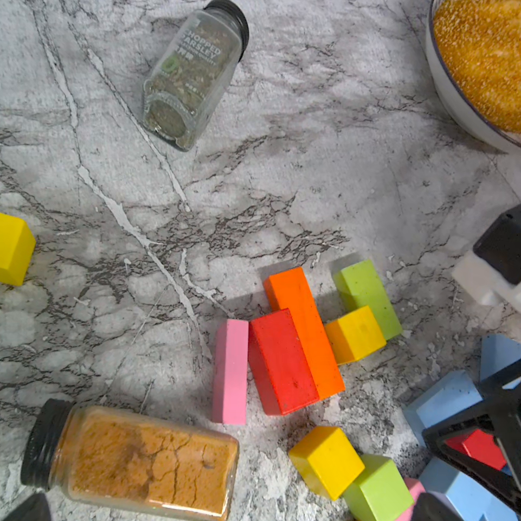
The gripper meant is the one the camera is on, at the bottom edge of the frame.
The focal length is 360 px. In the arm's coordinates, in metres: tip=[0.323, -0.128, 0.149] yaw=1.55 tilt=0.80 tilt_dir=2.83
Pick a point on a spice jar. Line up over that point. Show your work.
Spice jar: pixel (120, 459)
Going straight down, the gripper lands at: (169, 467)
Offset right in the picture ≈ -0.024 m
Offset up in the picture ≈ 0.004 m
Picture right, in the arm's axes = (cos(yaw), sin(yaw)) = (cos(1.55), sin(1.55)) = (0.021, 1.000)
Picture up, in the arm's axes = (-sin(yaw), cos(yaw)) = (-1.000, 0.021)
Move = offset right × picture right + offset up × picture up = -0.024 × (0.021, 1.000) + 0.004 × (-1.000, 0.021) = (-0.005, -0.024) m
Goal = tip + move = (0.323, -0.128) + (-0.005, -0.024) = (0.318, -0.152) m
Distance to move = √((-0.005)² + (-0.024)²) = 0.025 m
Already lined up (within 0.02 m)? 0.025 ≥ 0.02, so no
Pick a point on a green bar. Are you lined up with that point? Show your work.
Green bar: pixel (359, 283)
Going straight down, the gripper lands at: (169, 467)
Offset right in the picture ≈ 0.141 m
Offset up in the picture ≈ 0.113 m
Picture right, in the arm's axes = (cos(yaw), sin(yaw)) = (cos(1.55), sin(1.55)) = (0.021, 1.000)
Picture up, in the arm's axes = (-sin(yaw), cos(yaw)) = (-1.000, 0.021)
Move = offset right × picture right + offset up × picture up = 0.141 × (0.021, 1.000) + 0.113 × (-1.000, 0.021) = (-0.110, 0.143) m
Goal = tip + move = (0.323, -0.128) + (-0.110, 0.143) = (0.213, 0.015) m
Distance to move = √((-0.110)² + 0.143²) = 0.180 m
Lined up (within 0.02 m)? 0.180 ≥ 0.02, so no
